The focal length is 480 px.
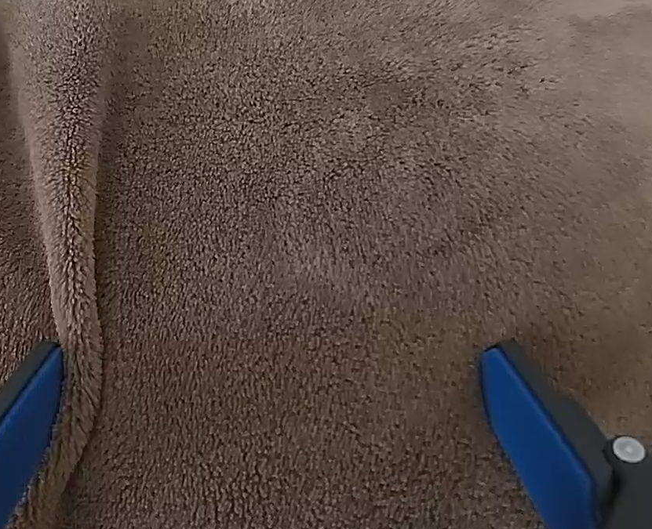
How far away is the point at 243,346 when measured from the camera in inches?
4.13

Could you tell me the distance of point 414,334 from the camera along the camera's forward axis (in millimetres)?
110

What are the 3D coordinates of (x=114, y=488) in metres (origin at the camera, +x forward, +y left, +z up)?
(0.088, 0.043, -0.049)

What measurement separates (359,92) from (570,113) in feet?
0.258

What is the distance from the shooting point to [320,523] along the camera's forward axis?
9.0 cm

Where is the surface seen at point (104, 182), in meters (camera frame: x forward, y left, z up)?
(0.120, 0.060, 0.021)

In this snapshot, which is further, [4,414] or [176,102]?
[176,102]

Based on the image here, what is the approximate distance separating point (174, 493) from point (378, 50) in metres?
0.148

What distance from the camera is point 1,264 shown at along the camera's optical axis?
0.105 m

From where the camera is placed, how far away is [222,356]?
10.4 cm

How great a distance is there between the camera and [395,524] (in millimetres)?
91

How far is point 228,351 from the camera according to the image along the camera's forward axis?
0.342 ft

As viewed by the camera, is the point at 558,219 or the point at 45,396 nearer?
the point at 45,396

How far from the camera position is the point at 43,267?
0.107 m

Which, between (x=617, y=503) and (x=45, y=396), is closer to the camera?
(x=617, y=503)

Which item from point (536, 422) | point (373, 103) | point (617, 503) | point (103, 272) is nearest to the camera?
point (617, 503)

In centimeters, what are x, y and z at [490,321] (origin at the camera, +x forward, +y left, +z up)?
(11.3, -4.0, -1.5)

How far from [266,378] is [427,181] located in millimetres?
68

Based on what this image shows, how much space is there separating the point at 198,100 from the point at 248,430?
9.6 cm

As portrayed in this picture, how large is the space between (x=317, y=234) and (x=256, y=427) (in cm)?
4.9

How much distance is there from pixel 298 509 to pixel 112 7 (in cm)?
17.4

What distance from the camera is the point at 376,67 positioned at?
0.151 m

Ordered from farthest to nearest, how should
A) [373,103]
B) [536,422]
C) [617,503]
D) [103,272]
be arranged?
[373,103] > [103,272] > [536,422] > [617,503]
